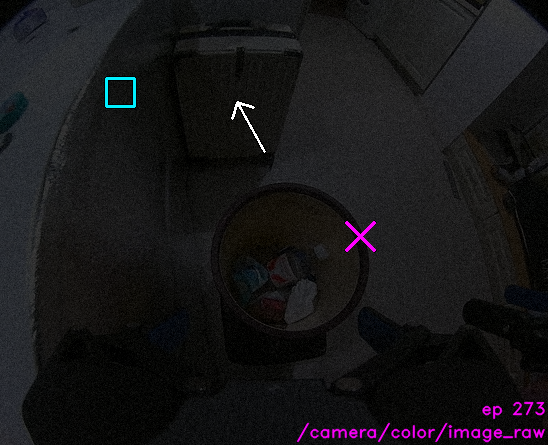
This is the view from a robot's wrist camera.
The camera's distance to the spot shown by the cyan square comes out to 21.9 centimeters.
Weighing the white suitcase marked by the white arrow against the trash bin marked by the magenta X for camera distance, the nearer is the trash bin.
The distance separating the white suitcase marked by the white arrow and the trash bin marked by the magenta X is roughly 55.1 centimeters.
